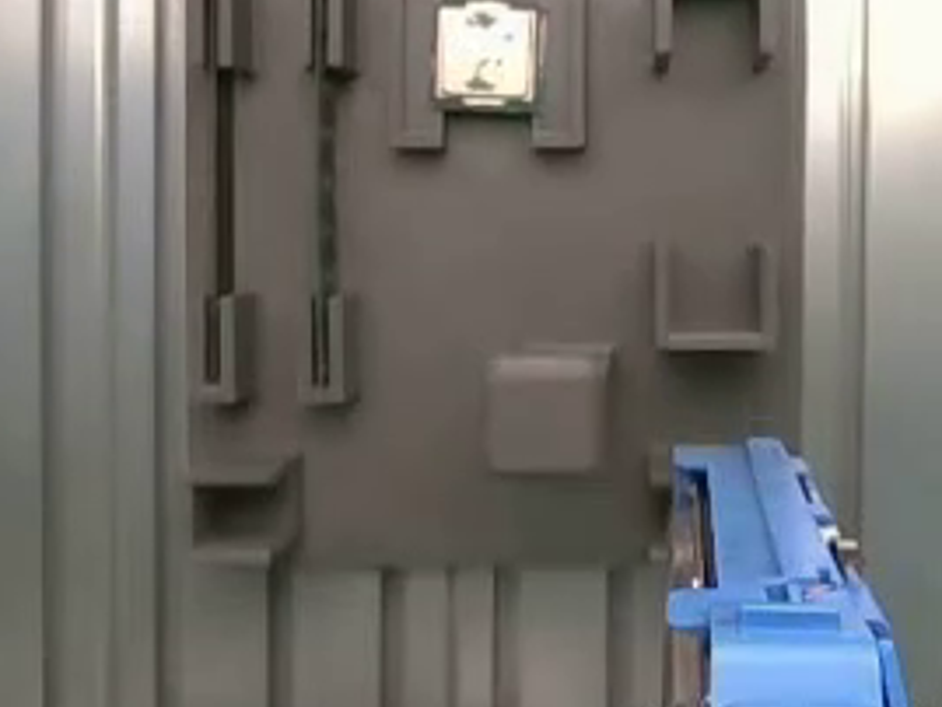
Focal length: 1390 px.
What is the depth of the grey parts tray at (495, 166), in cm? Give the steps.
Actual size ≈ 20.6 cm
Opposite edges: (187, 250), (800, 250)
Size in the image = 800 − 187 = 613 px
Distance from the camera = focal length × actual size / size in the image = 1390 × 20.6 / 613 = 46.7 cm
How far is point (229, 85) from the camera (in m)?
0.464
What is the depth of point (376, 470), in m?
0.475
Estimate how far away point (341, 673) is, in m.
0.482
